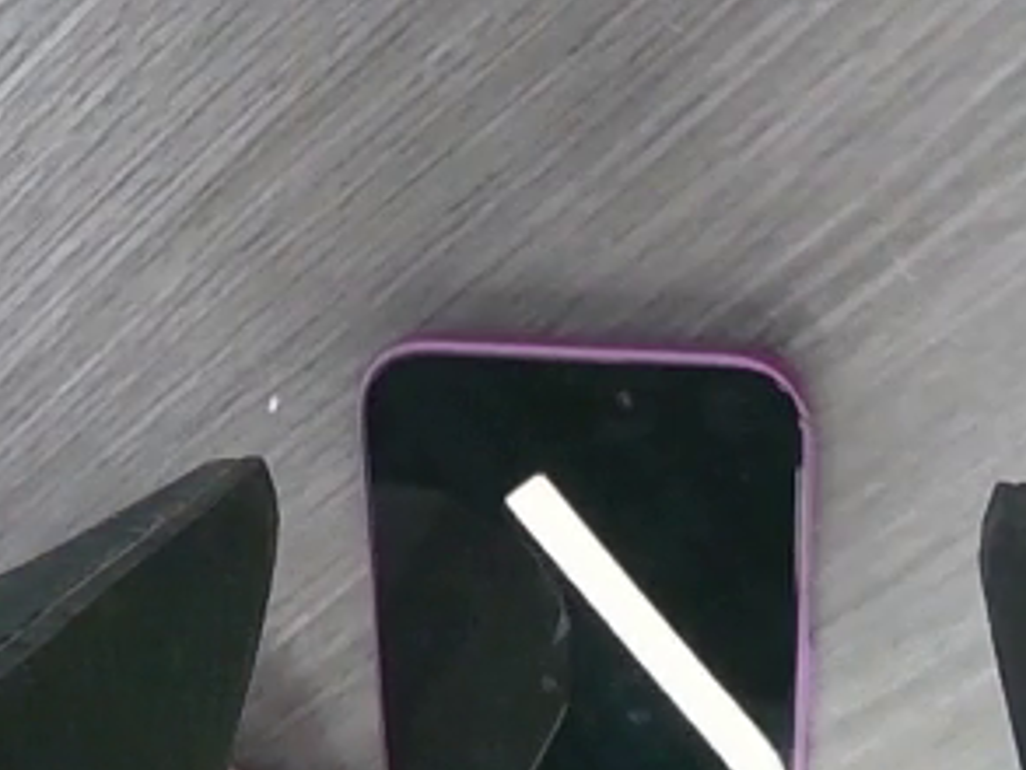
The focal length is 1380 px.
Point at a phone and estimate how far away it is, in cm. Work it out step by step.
Pixel: (590, 516)
Edge pixels: (386, 734), (800, 742)
Size in pixels = sqrt((800 - 386)^2 + (742 - 734)^2) = 414 px
Real size ≈ 6.9 cm
Depth = focal length * real size / size in pixels = 1380 * 6.9 / 414 = 23.0 cm
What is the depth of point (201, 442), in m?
0.231
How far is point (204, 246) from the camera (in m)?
0.222
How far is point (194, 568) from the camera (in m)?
0.127
